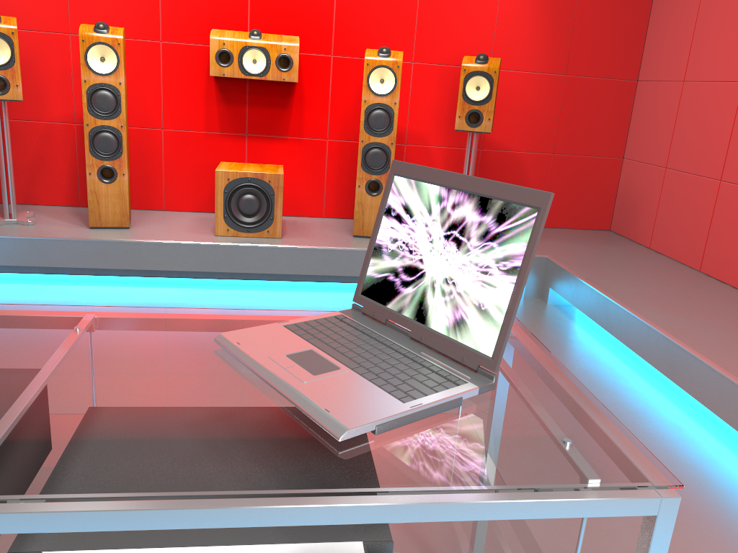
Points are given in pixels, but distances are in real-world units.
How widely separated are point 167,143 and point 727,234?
3.19 m

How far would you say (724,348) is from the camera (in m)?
2.40

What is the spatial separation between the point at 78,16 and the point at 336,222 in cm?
188

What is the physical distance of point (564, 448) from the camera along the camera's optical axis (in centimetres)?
78

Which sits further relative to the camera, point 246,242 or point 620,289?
point 246,242

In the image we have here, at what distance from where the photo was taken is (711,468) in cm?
205

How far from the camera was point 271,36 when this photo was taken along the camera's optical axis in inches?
143

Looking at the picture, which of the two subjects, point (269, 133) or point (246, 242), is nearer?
point (246, 242)

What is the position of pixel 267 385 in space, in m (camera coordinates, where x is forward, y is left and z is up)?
(0.88, 0.14, -0.15)

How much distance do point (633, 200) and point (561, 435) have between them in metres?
3.75

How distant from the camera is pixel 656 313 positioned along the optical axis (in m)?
2.74

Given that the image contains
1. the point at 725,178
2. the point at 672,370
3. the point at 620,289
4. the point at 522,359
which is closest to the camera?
the point at 522,359

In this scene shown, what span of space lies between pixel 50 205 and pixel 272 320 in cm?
334

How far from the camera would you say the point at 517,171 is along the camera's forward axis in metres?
4.24

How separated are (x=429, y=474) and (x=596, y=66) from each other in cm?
399

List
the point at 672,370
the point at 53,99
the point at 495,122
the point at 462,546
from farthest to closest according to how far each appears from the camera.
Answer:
the point at 495,122 > the point at 53,99 > the point at 672,370 > the point at 462,546

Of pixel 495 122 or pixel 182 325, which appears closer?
pixel 182 325

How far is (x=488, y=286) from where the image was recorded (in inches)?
36.5

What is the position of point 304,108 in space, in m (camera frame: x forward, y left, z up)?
(3.93, 0.40, 1.04)

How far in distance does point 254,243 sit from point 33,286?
1.12 meters

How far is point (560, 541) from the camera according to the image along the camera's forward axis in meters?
1.66

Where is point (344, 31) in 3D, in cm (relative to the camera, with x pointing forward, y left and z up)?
(383, 14, 147)

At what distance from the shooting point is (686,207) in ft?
11.9
